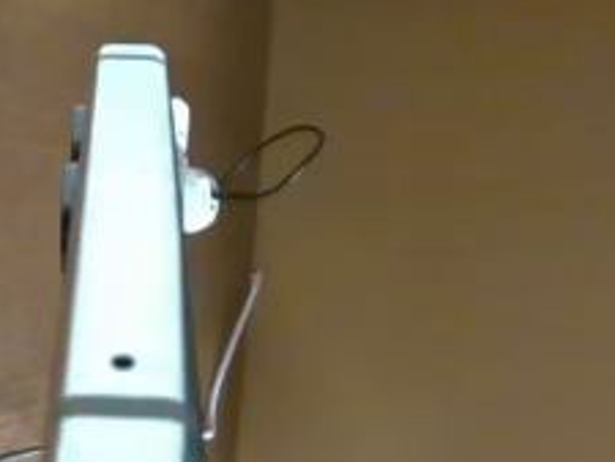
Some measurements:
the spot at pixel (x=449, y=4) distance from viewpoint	1.074 m
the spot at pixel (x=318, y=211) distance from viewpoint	1.100 m
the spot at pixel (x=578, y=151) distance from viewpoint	1.038 m
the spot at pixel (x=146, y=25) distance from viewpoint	0.710 m
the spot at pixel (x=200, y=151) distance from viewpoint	0.874 m
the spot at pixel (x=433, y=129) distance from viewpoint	1.074 m
